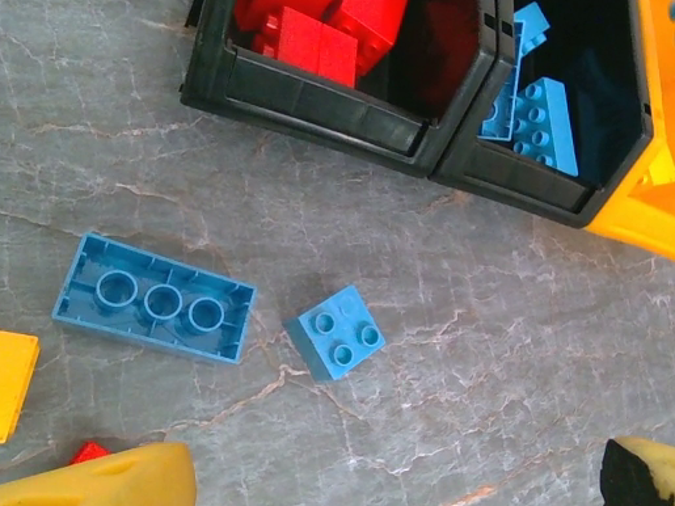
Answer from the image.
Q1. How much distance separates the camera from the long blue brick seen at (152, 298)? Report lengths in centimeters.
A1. 19.2 cm

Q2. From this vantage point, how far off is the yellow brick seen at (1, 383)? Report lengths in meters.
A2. 0.150 m

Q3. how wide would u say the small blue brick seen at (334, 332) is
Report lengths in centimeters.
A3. 3.6 cm

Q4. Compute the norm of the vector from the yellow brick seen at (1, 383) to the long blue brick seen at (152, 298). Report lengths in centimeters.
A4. 5.4 cm

